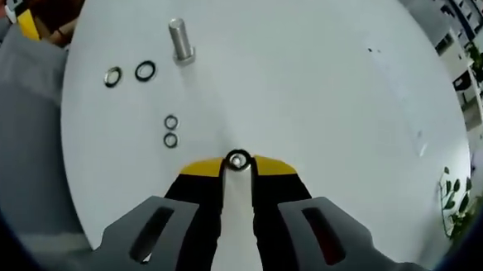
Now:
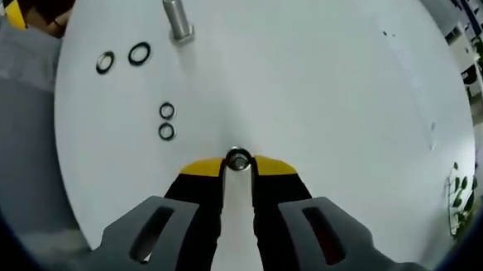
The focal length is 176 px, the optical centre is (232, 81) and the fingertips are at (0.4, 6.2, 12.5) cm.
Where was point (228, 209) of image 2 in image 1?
[228, 209]
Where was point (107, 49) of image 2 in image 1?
[114, 64]
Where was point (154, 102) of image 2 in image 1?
[158, 115]
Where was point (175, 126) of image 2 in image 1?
[179, 136]
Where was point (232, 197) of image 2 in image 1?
[232, 197]
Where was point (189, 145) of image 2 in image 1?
[191, 152]
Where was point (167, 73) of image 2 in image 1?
[171, 90]
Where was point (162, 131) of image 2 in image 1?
[166, 140]
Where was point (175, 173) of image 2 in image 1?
[176, 174]
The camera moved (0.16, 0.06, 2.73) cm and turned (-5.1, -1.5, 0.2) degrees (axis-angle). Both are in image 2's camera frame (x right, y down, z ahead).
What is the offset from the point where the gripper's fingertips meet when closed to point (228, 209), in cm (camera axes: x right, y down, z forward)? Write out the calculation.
In image 1: (228, 209)
Lens distortion: too large to triangulate
Estimated depth ≈ 13.6 cm
Right of the camera ≈ -0.4 cm
Down from the camera ≈ 12.4 cm
From the fingertips = (right, down, depth) − fingertips = (-0.4, 12.4, 13.6) − (0.4, 6.2, 12.5) = (-0.8, 6.2, 1.1) cm
Between the fingers? no
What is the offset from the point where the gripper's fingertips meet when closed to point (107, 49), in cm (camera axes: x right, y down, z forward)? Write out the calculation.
In image 1: (114, 64)
Lens distortion: too large to triangulate
Estimated depth ≈ 20.6 cm
Right of the camera ≈ -18.3 cm
Down from the camera ≈ -4.7 cm
From the fingertips = (right, down, depth) − fingertips = (-18.3, -4.7, 20.6) − (0.4, 6.2, 12.5) = (-18.7, -10.9, 8.1) cm
Between the fingers? no
